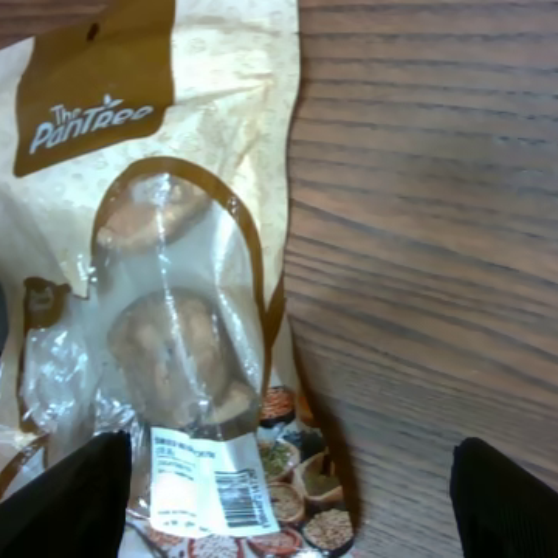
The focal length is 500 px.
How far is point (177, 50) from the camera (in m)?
0.171
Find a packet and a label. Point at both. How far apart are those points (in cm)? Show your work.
Packet: pixel (118, 154), depth: about 17.6 cm
Label: pixel (211, 501), depth: about 18.1 cm
Offset across the image: about 12.8 cm
Depth offset = 18.1 - 17.6 = 0.5 cm
Total distance = sqrt(offset across the image^2 + depth offset^2) = sqrt(12.8^2 + 0.5^2) = 12.8 cm
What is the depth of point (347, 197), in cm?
17.8
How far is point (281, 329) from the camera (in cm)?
18.6
